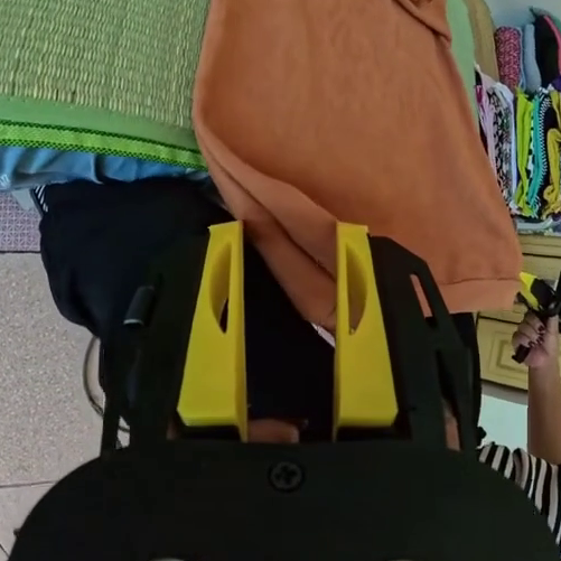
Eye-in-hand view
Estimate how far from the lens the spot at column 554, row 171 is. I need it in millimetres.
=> Estimated at 732 mm.
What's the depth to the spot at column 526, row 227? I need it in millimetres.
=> Looks like 1516 mm.
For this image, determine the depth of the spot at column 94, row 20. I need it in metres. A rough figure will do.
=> Close to 0.15 m.
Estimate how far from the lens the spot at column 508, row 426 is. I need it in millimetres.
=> About 1628 mm.
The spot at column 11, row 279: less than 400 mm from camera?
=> no
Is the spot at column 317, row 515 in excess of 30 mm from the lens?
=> yes
